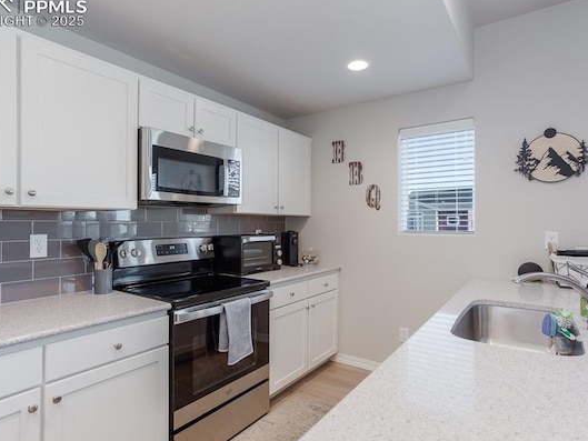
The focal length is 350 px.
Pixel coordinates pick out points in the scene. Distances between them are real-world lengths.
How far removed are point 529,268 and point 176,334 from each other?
2.13 m

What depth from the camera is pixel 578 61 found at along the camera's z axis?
211cm

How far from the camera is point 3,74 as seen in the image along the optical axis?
1.47m

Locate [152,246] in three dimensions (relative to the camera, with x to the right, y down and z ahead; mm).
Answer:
(-896, 164, 2245)

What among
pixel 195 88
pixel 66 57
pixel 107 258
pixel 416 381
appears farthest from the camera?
pixel 195 88

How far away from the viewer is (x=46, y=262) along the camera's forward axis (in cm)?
185

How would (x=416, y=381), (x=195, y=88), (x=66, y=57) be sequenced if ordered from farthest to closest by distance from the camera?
1. (x=195, y=88)
2. (x=66, y=57)
3. (x=416, y=381)

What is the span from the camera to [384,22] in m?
1.79

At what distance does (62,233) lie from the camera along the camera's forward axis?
1911mm

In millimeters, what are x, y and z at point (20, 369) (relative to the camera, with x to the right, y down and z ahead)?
(-973, 532, 1265)

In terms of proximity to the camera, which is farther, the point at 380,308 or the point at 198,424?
the point at 380,308

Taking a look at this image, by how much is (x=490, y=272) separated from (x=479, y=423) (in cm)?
201

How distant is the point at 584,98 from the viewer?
82.1 inches

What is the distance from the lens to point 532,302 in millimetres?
1648

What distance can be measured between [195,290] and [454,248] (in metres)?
1.85

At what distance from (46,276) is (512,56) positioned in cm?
312

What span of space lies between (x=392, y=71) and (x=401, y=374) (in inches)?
81.8

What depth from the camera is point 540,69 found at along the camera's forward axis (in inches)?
87.7

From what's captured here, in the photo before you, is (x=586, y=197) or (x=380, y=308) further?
(x=380, y=308)

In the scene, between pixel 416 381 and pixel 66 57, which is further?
pixel 66 57

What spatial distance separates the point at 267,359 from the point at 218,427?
0.48 m

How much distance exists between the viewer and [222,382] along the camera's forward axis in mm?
1957

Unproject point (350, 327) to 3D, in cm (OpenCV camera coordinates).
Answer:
(51, 95, 307)
